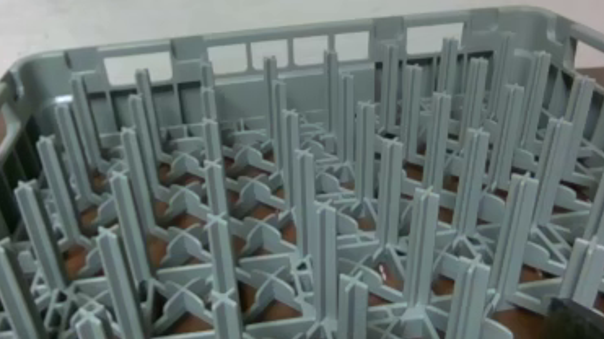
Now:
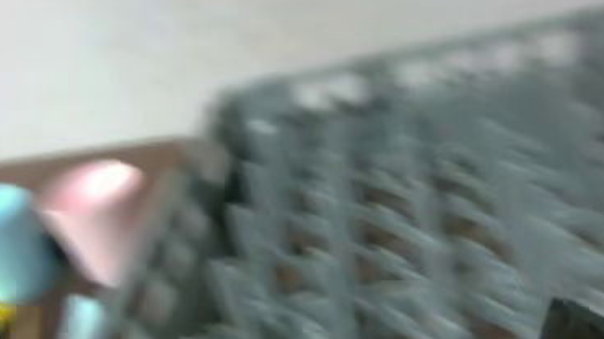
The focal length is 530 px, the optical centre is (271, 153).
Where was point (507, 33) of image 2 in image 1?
[309, 29]
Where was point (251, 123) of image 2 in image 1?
[51, 94]
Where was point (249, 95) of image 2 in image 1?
[49, 65]
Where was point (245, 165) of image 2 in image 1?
[39, 141]
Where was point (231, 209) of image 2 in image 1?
[18, 187]
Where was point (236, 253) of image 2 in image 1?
[16, 235]
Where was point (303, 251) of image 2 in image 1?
[95, 232]
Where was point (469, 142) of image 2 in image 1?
[271, 129]
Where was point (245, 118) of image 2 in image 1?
[44, 88]
